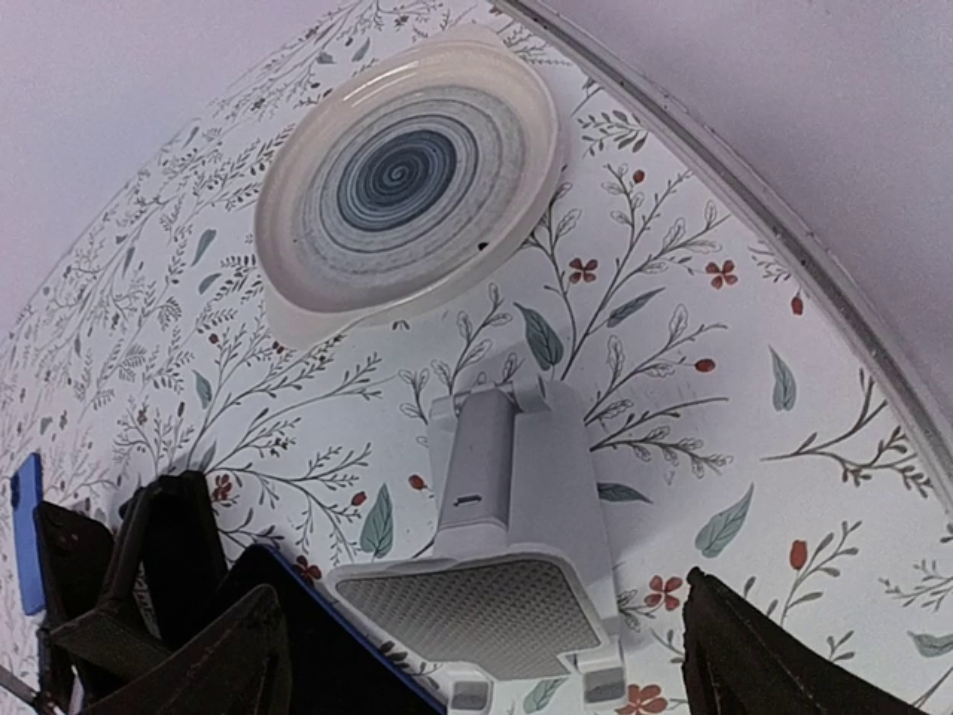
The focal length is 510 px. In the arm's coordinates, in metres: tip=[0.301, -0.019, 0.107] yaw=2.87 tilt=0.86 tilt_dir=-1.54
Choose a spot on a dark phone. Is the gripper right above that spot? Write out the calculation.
Dark phone: pixel (343, 677)
Where the gripper would land: (514, 602)
Offset right in the image ~ -0.101 m
Offset up in the image ~ -0.049 m
Image right, in the arm's axes = (cos(yaw), sin(yaw)) = (cos(2.87), sin(2.87)) = (-0.963, 0.268)
Image up, in the arm's axes = (-sin(yaw), cos(yaw)) = (-0.268, -0.963)
Move = offset right * image right + offset up * image up = -0.101 * (-0.963, 0.268) + (-0.049) * (-0.268, -0.963) = (0.110, 0.020) m
New position = tip + move = (0.301, -0.019) + (0.110, 0.020) = (0.411, 0.001) m
Distance to move = sqrt(0.110**2 + 0.020**2) = 0.112 m
Lined up (within 0.02 m)? 0.112 >= 0.02, so no
